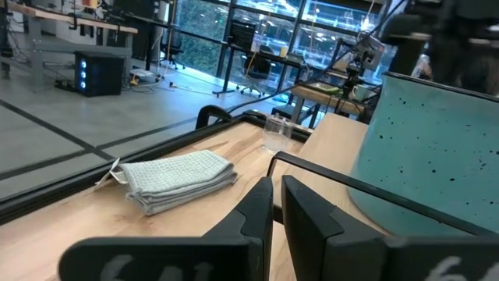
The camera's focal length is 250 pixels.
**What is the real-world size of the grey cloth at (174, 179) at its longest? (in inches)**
around 7.0 in

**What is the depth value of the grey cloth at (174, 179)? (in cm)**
around 38.6 cm

